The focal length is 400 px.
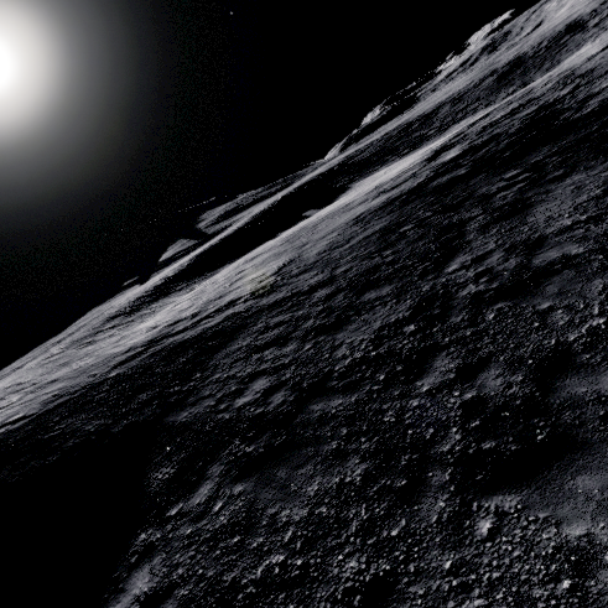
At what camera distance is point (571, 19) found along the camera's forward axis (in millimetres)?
46350

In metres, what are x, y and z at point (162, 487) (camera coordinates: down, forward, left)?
(3.55, 7.55, 2.71)

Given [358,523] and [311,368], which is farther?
[311,368]

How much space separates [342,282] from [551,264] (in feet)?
18.9

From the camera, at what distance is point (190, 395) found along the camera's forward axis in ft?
33.1

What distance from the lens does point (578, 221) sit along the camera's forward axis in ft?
28.7

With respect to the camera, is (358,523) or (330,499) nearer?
(358,523)

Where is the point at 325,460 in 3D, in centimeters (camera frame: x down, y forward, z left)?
(246, 602, -34)

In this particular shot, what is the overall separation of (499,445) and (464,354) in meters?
2.02

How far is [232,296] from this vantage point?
1657 centimetres

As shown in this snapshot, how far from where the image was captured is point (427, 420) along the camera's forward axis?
5.71 meters

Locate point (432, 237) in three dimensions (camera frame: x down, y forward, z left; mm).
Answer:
(-1982, 11903, -3899)

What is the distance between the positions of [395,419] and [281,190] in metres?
64.5

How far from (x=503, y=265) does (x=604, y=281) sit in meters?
2.20

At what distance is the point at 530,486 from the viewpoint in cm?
420

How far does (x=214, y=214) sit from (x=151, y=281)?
42387 mm

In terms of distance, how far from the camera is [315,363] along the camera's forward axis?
8.62 metres

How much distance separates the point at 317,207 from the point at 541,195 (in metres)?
24.2

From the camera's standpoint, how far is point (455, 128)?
36.2 m

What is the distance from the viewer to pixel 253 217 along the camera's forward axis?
40624mm

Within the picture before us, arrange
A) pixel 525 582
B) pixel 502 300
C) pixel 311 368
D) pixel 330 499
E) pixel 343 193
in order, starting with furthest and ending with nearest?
pixel 343 193 → pixel 311 368 → pixel 502 300 → pixel 330 499 → pixel 525 582

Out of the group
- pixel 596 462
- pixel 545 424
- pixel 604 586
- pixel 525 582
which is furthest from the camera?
pixel 545 424

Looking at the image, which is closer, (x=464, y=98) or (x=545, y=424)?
(x=545, y=424)
